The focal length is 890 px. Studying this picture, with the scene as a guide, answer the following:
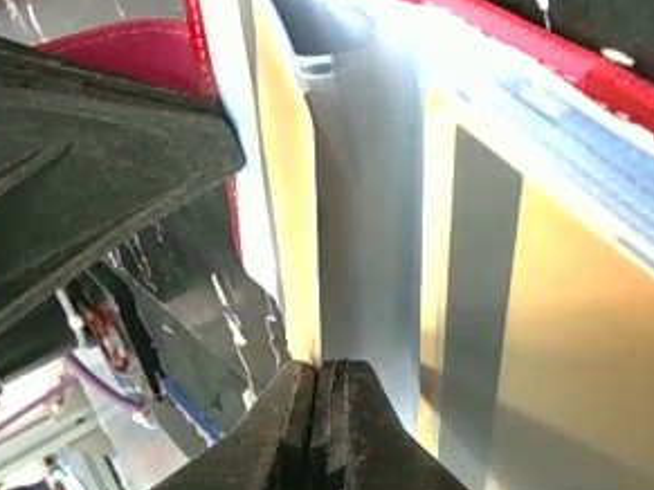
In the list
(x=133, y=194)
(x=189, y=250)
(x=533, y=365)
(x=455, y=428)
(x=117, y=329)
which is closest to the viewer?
(x=533, y=365)

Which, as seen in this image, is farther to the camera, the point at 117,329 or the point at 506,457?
the point at 117,329

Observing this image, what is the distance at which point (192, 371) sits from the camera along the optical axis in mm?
373

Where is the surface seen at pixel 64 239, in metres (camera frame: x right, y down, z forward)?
(-0.054, -0.001, 0.186)

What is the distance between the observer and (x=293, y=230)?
159mm

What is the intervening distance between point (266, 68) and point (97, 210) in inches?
2.18

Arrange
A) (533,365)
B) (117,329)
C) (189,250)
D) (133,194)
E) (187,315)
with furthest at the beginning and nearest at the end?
1. (117,329)
2. (187,315)
3. (189,250)
4. (133,194)
5. (533,365)

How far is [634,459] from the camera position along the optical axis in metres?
0.10

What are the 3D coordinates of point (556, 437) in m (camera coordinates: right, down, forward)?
(0.031, 0.026, 0.119)

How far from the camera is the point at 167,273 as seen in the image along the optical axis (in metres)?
0.33

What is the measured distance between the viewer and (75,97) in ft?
0.56

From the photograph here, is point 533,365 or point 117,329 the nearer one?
point 533,365

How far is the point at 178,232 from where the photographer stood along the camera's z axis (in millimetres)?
287

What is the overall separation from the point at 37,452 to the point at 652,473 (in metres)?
0.80

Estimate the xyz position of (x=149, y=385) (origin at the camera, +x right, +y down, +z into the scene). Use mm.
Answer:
(-89, 71, 449)

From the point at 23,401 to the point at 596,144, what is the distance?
775mm

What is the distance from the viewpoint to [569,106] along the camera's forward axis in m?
0.10

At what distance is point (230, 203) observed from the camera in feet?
0.71

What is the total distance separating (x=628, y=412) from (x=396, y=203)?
2.02 inches

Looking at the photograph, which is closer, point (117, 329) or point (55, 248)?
point (55, 248)

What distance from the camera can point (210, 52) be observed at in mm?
179

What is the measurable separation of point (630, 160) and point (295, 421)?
0.06m

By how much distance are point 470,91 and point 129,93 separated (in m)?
0.09
